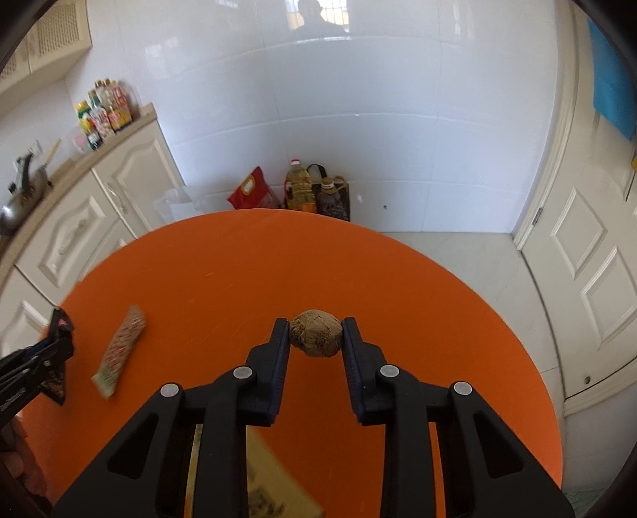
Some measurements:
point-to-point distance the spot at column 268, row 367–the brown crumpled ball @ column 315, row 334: 2.8 cm.
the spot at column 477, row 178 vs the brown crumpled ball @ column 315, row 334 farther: The spot at column 477, row 178.
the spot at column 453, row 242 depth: 111.6 cm.
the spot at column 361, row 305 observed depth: 16.1 cm.
